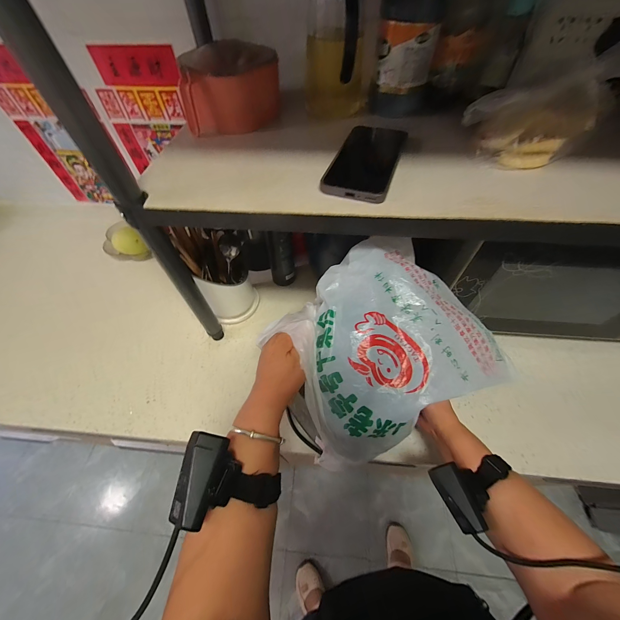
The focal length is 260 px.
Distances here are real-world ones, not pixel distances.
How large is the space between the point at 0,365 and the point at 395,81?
0.887 meters

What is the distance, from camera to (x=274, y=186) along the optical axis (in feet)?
1.047

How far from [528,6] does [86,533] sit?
184.1 centimetres

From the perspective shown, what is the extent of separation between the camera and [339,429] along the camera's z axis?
304 millimetres

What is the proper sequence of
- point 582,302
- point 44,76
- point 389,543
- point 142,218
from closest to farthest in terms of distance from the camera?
point 44,76, point 142,218, point 582,302, point 389,543

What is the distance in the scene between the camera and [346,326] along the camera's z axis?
0.309 meters

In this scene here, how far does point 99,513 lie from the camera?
104.0cm

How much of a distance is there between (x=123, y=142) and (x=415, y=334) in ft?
2.553

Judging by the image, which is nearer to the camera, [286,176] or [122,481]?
[286,176]

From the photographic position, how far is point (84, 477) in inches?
43.36

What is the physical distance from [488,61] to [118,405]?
87.3 centimetres

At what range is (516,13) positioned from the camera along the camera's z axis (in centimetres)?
37.3

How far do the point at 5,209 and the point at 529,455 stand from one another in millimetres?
1530

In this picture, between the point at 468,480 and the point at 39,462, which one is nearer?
the point at 468,480

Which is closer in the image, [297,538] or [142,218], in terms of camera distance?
[142,218]

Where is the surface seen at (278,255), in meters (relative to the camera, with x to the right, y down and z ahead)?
(-0.070, -0.121, 0.586)

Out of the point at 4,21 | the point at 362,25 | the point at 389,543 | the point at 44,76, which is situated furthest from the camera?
the point at 389,543

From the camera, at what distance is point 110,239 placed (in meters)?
0.684

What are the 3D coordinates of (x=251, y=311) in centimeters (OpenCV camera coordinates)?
(-13.6, 0.4, 61.0)

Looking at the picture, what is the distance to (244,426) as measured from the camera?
0.280 metres

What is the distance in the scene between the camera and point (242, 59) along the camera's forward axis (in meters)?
0.381

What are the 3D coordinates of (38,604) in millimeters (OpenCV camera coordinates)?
(-939, 1019, 912)

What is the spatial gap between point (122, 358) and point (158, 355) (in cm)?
7.4
